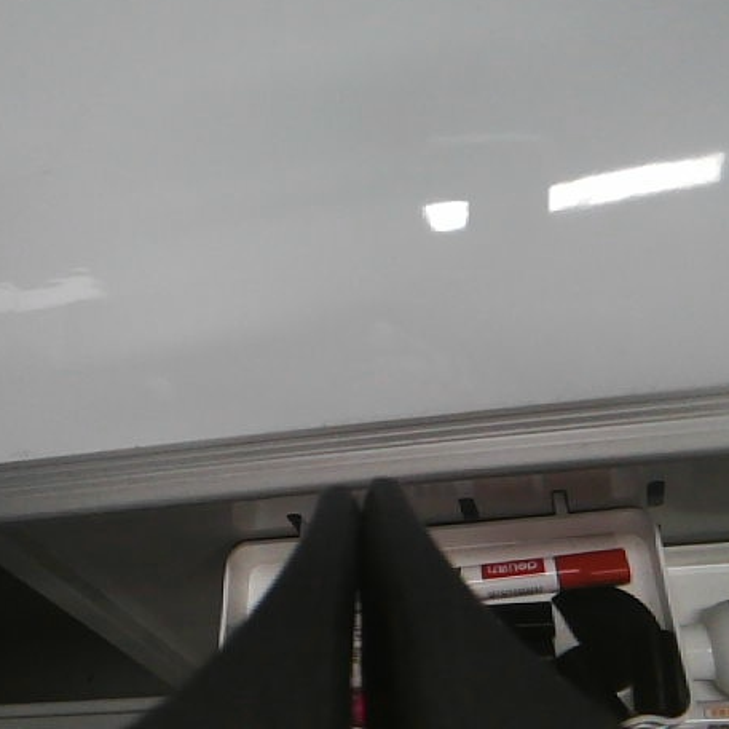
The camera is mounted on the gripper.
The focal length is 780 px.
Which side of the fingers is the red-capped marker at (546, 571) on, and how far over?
8.1 centimeters right
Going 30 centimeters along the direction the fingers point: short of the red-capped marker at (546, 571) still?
no
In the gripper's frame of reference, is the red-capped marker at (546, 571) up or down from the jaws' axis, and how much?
15.1 centimeters down
